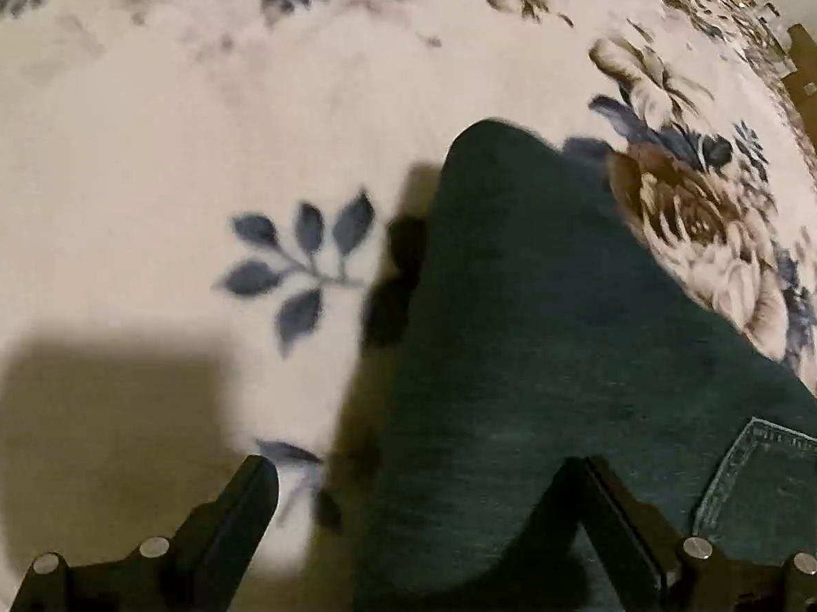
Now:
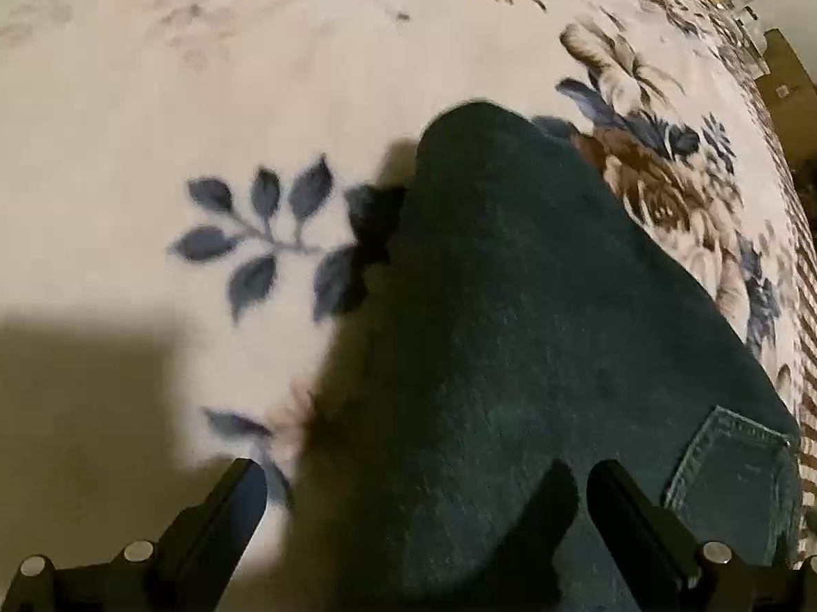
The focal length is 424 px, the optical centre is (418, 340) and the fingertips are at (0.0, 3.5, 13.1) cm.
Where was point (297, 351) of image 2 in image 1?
[344, 382]
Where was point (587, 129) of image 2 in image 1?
[621, 147]
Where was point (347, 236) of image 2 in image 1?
[391, 269]
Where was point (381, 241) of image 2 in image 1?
[416, 270]
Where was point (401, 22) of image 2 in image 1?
[433, 48]
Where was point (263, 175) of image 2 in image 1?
[305, 210]
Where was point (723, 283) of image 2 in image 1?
[761, 294]
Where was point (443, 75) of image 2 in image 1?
[477, 101]
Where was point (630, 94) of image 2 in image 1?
[661, 107]
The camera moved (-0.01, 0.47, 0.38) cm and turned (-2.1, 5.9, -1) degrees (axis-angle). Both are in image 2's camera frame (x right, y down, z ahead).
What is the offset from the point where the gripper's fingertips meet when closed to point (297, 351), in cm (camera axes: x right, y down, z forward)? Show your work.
Match in image 1: (344, 382)
Lens distortion: small
Without the rotation = (344, 382) rotated by (2.1, -5.9, 1) degrees = (298, 365)
Shift in y = 365 − 351 = 14 px
Pixels from centre = 365 − 340 = 25 px
Depth = (focal length × move down − pixels from centre × move ahead) ÷ shift = (424 × 0.47 − 25 × 0.38) ÷ 14 = (199.28 − 9.5) ÷ 14 = 189.78 ÷ 14 = 13.6 cm
Right of the camera = (x − centre x) × depth ÷ focal length = (297 − 418) × 13.6 ÷ 424 = -3.9 cm
Down from the camera = (y − centre y) × depth ÷ focal length = (351 − 340) × 13.6 ÷ 424 = 0.4 cm
Offset = (right, down, depth) − fingertips = (-3.9, 0.4, 13.6) − (0.0, 3.5, 13.1) = (-3.9, -3.1, 0.5) cm
Between the fingers? no
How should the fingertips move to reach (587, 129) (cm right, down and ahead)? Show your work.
Match in image 1: (621, 147)
Lens distortion: too large to triangulate
Estimated depth ≈ 19.9 cm
Right of the camera ≈ 9.3 cm
Down from the camera ≈ -11.6 cm
Offset = (right, down, depth) − fingertips = (9.3, -11.6, 19.9) − (0.0, 3.5, 13.1) = (9.3, -15.1, 6.8) cm
Between the fingers? no
